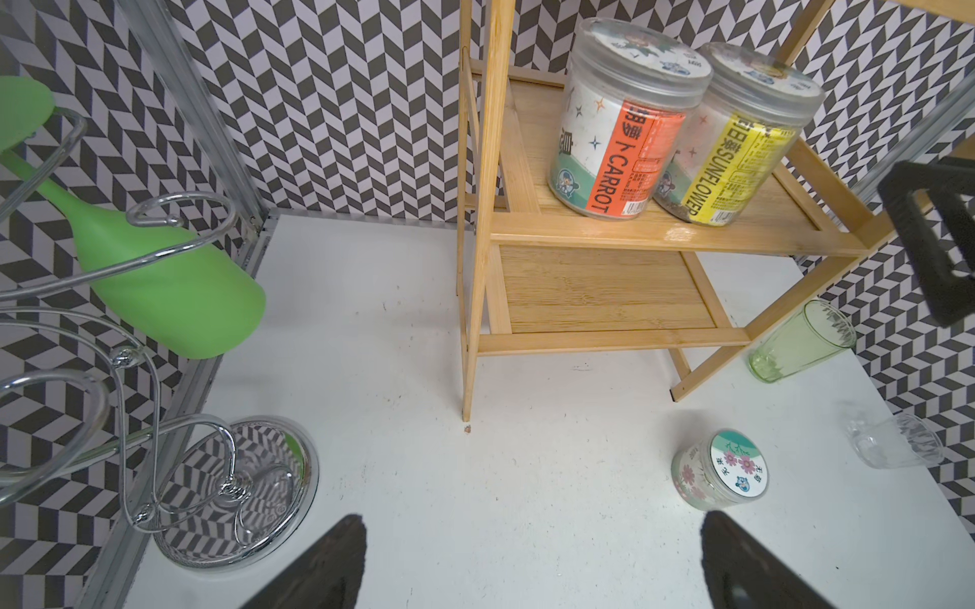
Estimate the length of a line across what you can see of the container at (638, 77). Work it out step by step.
Real size ≈ 7.2 cm
Edge pixels: (563, 102), (675, 143)
Apparent size = √((675 - 563)² + (143 - 102)²) = 119 px
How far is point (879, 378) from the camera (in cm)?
70.2
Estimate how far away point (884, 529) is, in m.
0.499
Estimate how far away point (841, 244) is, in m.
0.292
